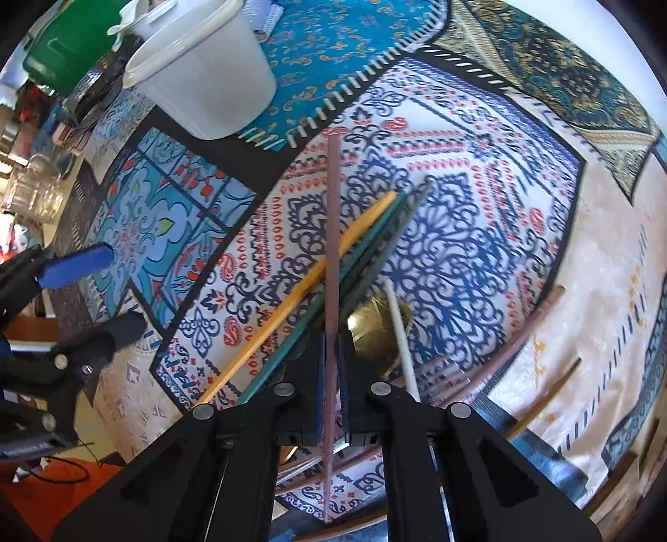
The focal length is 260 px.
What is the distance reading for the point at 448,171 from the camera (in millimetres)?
128

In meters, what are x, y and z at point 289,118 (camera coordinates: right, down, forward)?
(-0.025, -0.107, 0.151)

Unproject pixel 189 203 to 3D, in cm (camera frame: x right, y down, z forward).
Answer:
(-9.5, -5.0, 15.7)

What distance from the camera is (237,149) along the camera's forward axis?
6.10 inches

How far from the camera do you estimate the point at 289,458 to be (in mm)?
123

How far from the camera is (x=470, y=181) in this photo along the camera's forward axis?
125mm

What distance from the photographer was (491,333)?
11.1 centimetres

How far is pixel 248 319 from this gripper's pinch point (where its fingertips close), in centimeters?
4.7

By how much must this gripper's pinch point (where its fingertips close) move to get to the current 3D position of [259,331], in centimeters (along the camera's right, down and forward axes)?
(-3.8, -0.6, 0.5)

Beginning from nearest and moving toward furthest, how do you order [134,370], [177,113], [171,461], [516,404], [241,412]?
1. [171,461]
2. [241,412]
3. [516,404]
4. [177,113]
5. [134,370]

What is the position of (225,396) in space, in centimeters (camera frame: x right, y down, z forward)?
(-6.1, 7.3, 13.5)

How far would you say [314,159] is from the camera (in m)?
0.143

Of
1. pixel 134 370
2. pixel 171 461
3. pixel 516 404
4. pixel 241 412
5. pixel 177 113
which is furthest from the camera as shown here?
pixel 134 370

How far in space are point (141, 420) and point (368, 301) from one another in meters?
0.204

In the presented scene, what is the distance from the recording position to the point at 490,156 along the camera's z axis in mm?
123

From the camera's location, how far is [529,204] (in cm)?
11.5

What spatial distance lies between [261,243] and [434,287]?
0.096 meters

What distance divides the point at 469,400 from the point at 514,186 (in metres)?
0.126

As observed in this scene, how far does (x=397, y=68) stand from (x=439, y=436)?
22.3 centimetres

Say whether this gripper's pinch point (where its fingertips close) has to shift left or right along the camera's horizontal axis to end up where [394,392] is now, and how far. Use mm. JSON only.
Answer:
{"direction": "right", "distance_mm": 21}

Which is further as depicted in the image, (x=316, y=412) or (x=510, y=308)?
(x=510, y=308)

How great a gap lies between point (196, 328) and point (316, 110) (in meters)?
0.163

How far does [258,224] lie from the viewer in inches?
5.67

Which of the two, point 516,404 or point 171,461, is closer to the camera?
point 171,461

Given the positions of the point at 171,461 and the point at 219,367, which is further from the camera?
the point at 219,367

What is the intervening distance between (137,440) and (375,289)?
237 mm

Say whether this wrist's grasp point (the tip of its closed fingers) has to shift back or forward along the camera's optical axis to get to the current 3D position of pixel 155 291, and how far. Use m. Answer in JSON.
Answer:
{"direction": "forward", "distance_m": 0.025}
